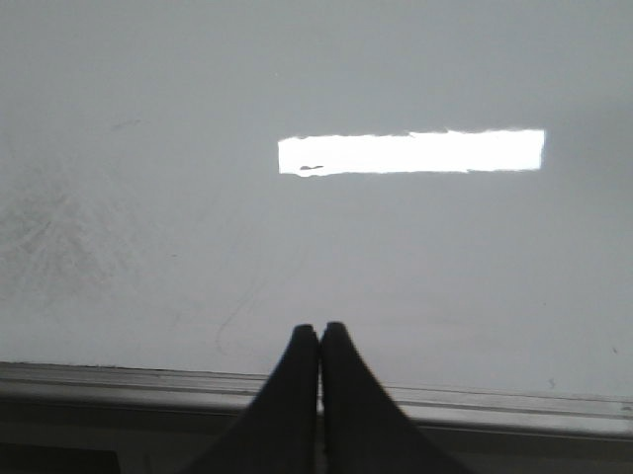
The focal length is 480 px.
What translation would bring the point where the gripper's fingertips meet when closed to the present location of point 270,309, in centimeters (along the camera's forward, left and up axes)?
(16.9, 3.0, -1.7)

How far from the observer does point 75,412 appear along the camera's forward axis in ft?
0.940

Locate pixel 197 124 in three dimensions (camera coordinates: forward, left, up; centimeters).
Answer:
(33.1, 8.4, 7.0)

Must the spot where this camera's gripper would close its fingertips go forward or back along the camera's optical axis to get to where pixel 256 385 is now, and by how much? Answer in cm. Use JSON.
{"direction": "forward", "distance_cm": 15.5}

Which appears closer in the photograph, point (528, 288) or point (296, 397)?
point (296, 397)

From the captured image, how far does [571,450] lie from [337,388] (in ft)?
0.726

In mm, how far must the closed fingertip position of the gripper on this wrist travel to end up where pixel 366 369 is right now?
27

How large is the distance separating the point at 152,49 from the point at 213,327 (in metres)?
0.208

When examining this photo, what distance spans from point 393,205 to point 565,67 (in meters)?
0.143

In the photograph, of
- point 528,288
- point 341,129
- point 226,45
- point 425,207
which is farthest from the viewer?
point 226,45

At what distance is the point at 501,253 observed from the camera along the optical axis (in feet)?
0.919

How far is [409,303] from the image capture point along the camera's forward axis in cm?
27.8

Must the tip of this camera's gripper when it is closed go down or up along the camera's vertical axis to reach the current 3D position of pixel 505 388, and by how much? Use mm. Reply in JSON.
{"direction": "down", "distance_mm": 54}

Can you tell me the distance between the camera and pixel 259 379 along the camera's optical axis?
27.4 cm

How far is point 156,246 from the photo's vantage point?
0.308 meters

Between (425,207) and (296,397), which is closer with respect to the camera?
(296,397)

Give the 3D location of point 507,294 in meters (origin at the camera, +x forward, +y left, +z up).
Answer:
(0.273, -0.105, -0.038)

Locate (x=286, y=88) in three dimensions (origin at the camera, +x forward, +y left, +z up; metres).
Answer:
(0.331, 0.023, 0.095)

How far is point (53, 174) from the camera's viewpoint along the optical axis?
33.4cm

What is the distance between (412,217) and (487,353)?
3.41 inches

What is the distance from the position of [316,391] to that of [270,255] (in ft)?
0.696

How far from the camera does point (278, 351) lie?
27.9 cm

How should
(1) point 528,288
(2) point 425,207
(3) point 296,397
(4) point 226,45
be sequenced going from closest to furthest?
(3) point 296,397 → (1) point 528,288 → (2) point 425,207 → (4) point 226,45

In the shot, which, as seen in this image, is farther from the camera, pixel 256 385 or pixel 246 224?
pixel 246 224

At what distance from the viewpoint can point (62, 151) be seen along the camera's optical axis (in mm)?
338

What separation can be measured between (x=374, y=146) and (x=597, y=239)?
0.140 m

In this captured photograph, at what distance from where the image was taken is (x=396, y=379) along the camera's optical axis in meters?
0.266
